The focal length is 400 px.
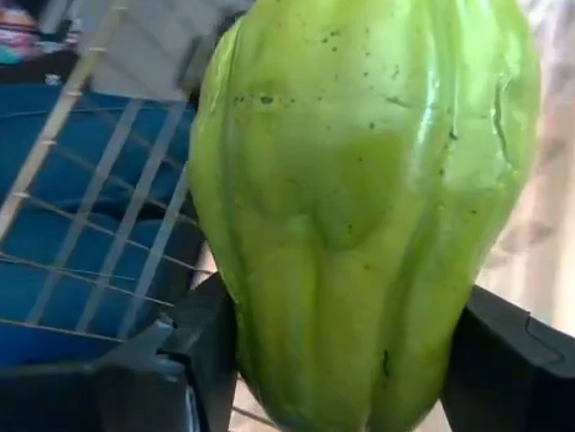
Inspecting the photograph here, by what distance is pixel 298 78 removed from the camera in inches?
2.72

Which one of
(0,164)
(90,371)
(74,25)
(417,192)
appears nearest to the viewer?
(90,371)

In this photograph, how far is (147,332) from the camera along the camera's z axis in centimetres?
6.8

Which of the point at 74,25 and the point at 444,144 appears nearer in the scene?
the point at 444,144

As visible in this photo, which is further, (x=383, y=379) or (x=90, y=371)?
(x=383, y=379)

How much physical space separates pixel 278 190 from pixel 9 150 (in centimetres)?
55.8

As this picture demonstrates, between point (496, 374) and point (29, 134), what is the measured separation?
0.587 m

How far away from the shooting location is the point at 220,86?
80 mm

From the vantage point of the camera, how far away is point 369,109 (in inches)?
2.63

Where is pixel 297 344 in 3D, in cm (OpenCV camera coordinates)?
(0.2, 2.5, 7.6)

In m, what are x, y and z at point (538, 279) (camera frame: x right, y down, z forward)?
(0.139, 0.035, 0.218)

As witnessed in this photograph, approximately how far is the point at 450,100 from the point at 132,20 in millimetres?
217

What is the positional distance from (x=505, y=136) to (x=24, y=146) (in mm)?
574

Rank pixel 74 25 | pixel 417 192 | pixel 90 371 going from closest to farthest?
pixel 90 371 < pixel 417 192 < pixel 74 25

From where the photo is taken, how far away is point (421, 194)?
68mm

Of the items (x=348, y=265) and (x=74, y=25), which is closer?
(x=348, y=265)

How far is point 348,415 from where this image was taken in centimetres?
7.9

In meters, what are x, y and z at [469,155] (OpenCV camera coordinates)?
(0.032, -0.011, 0.069)

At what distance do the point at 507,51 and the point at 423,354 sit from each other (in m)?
0.057

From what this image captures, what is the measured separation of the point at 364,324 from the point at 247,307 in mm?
23

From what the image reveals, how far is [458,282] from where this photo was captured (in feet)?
0.239

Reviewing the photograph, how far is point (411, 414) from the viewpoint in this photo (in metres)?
0.080

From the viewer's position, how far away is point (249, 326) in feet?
0.266
